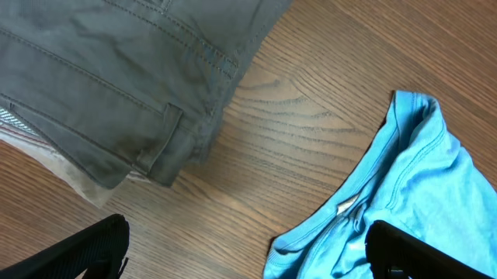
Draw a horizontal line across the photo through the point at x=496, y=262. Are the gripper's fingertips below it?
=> No.
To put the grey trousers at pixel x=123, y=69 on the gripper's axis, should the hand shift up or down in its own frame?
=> Go up.
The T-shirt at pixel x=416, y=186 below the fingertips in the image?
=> No.
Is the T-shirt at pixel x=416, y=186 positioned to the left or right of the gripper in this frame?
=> From what I can see, right.
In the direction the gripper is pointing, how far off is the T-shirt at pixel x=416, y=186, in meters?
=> Close to 0.139 meters.
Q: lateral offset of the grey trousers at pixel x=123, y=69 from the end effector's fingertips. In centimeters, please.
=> It comes to 7.7 centimeters left.
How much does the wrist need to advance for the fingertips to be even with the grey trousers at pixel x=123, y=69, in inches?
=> Roughly 3.4 inches.
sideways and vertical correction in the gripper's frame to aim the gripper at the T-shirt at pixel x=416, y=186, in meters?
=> Go 0.172 meters right and 0.083 meters down.
